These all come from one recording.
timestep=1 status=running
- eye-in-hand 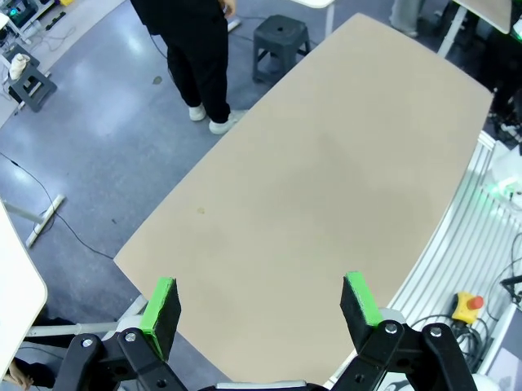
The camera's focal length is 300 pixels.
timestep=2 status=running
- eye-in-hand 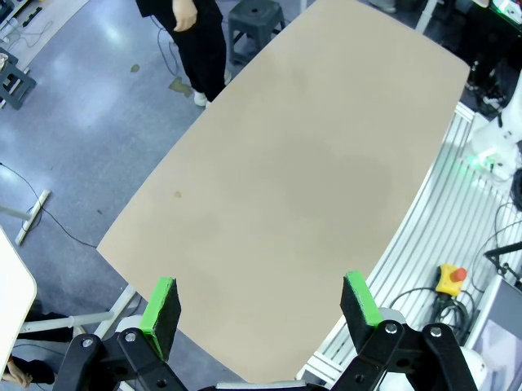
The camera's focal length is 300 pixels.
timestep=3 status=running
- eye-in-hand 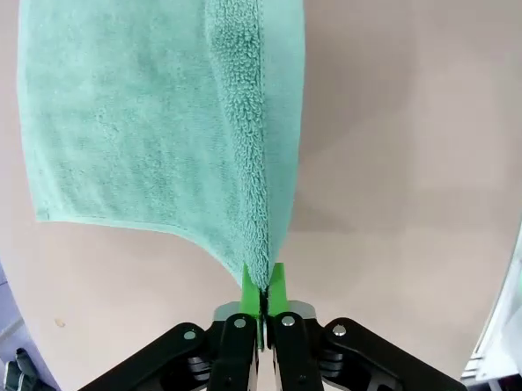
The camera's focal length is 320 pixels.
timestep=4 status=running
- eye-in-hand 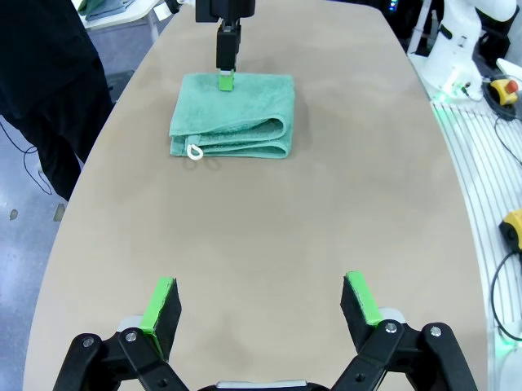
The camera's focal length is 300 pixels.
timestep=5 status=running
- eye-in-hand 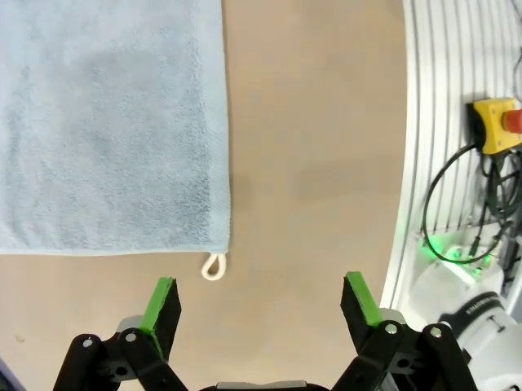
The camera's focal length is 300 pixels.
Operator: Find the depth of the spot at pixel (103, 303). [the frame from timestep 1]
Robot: Roughly 61.7 inches.
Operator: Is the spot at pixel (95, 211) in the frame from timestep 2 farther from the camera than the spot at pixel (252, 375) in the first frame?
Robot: Yes.
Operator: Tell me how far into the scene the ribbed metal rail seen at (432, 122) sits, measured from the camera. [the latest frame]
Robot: Roughly 14.9 inches.
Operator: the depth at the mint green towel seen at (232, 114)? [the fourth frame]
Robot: Roughly 17.1 inches.
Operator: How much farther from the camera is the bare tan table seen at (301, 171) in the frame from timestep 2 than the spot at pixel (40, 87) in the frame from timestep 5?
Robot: 21.0 inches.
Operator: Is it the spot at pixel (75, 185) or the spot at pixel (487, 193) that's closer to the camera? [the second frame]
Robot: The spot at pixel (487, 193).
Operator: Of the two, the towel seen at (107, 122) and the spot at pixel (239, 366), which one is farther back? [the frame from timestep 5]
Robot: The spot at pixel (239, 366).
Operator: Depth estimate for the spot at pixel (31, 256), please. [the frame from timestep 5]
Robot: Roughly 9.8 inches.
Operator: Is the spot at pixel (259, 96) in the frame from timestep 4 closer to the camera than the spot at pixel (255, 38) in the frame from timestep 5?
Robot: No.
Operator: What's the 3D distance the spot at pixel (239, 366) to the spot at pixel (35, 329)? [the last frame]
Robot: Roughly 11.0 inches.
